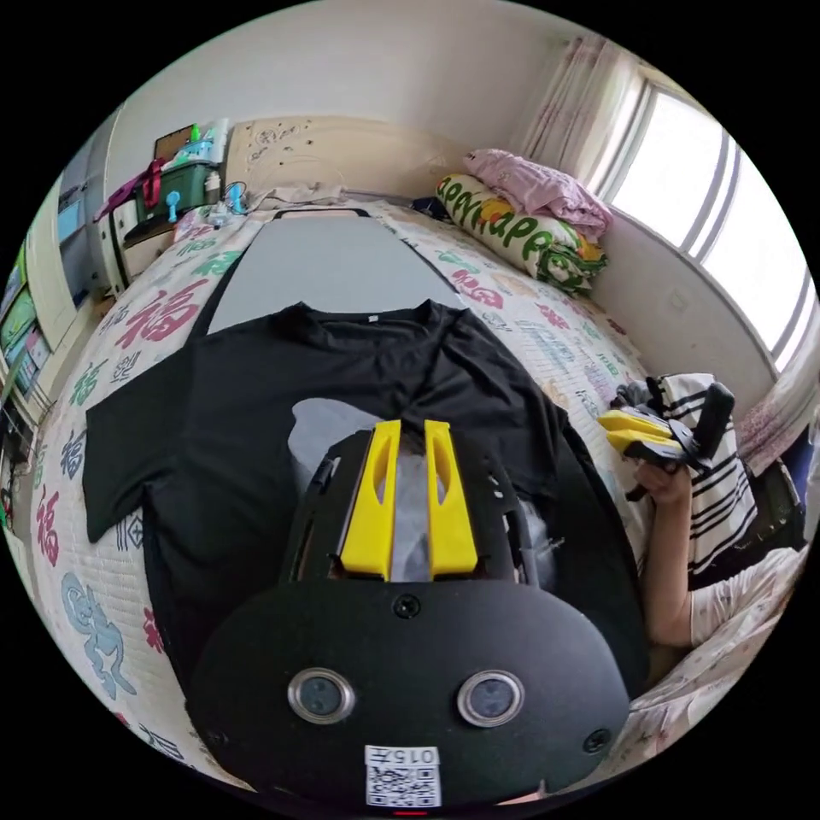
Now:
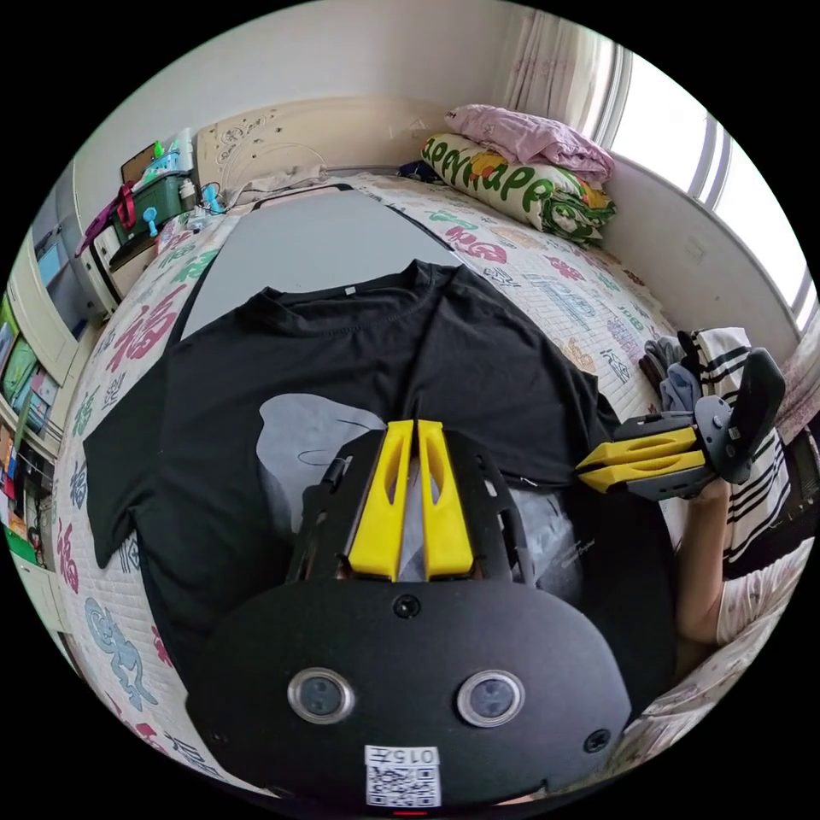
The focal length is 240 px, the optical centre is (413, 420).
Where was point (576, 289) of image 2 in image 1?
[561, 336]
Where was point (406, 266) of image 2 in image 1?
[419, 303]
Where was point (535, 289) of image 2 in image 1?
[524, 335]
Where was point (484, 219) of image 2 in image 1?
[486, 263]
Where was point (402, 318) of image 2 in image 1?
[417, 349]
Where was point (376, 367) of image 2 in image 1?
[395, 387]
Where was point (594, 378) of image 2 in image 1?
[566, 414]
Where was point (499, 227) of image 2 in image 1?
[498, 273]
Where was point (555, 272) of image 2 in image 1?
[544, 320]
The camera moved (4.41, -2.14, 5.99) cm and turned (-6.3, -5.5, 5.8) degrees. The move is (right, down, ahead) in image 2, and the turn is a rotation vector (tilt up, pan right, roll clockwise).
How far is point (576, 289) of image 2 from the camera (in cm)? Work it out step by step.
In image 1: (561, 336)
Lens distortion: too large to triangulate
Estimated depth ≈ 55.2 cm
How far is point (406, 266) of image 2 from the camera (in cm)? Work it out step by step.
In image 1: (419, 303)
Lens distortion: too large to triangulate
Estimated depth ≈ 41.8 cm
